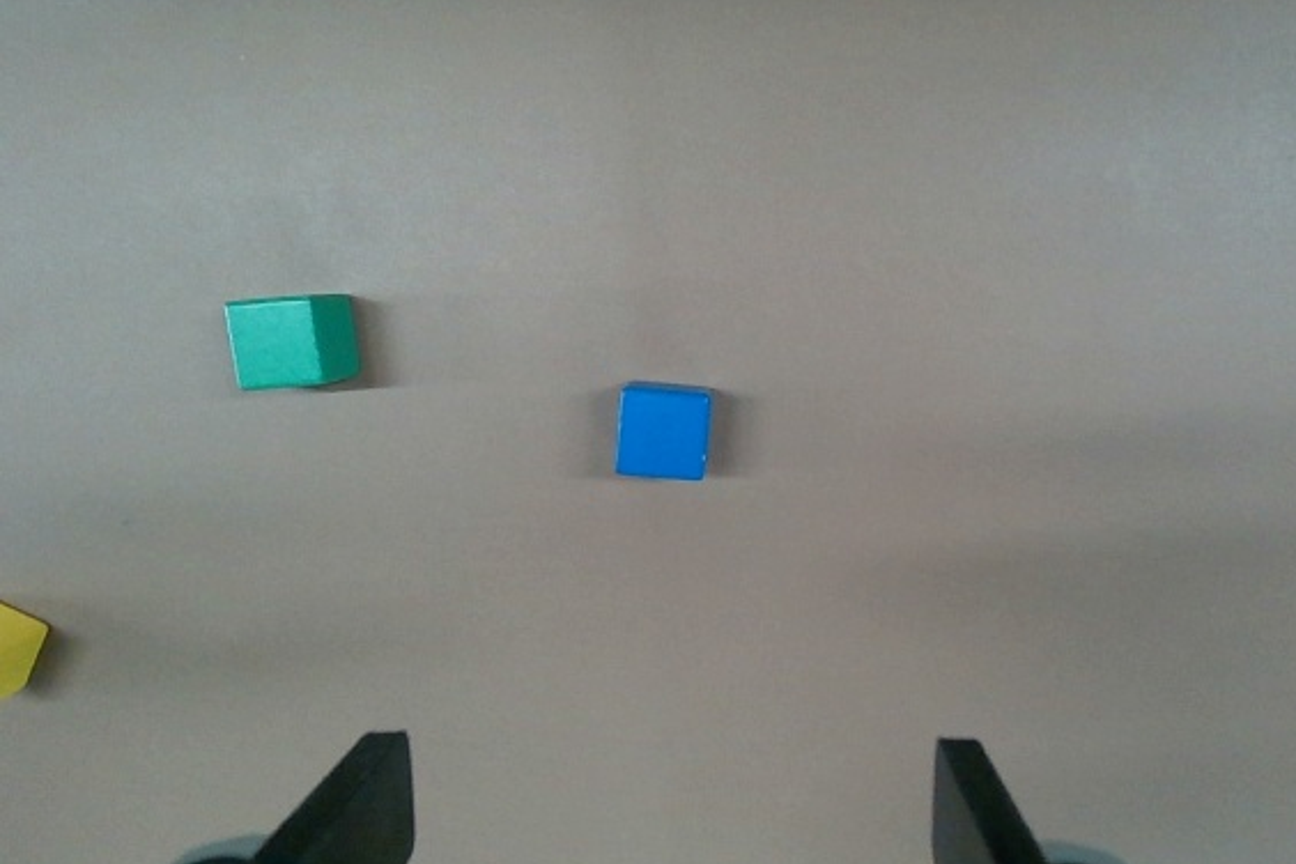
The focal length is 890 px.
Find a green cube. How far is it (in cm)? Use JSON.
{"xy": [288, 341], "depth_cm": 49.2}
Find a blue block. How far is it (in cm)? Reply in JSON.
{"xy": [660, 417], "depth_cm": 49.6}
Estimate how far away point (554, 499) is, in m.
0.556
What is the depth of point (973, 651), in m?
0.572
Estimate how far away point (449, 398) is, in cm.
54.6
